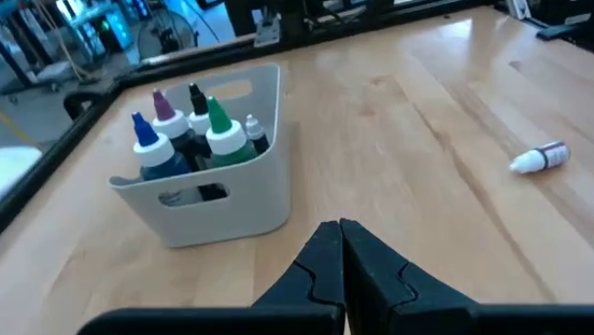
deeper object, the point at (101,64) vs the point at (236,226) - the point at (101,64)
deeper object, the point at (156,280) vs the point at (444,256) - the point at (156,280)
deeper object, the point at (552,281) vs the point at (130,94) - the point at (130,94)
